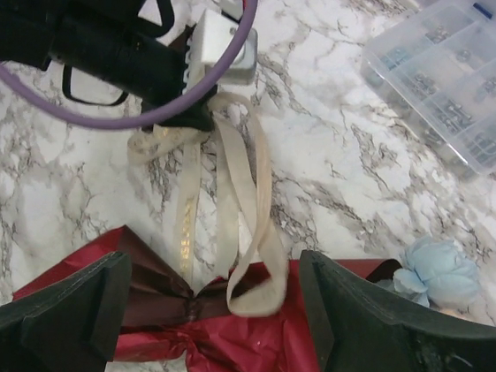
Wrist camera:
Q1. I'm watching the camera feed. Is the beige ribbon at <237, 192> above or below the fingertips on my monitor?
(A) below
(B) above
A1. B

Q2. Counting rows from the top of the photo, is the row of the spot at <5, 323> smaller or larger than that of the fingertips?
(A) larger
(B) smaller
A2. A

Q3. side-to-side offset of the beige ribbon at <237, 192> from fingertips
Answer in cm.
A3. Right by 1.9 cm

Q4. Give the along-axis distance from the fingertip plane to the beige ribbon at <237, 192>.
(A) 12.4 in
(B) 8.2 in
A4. B

